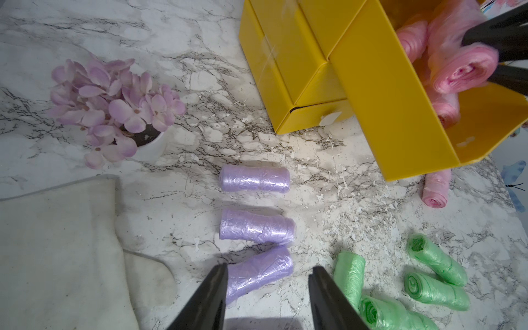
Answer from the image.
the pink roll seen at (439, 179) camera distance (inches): 14.9
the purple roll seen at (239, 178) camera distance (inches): 9.9
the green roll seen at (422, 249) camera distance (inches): 12.5
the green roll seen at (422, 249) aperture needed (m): 0.033
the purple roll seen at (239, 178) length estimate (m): 0.101
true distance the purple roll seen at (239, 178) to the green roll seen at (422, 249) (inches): 13.1
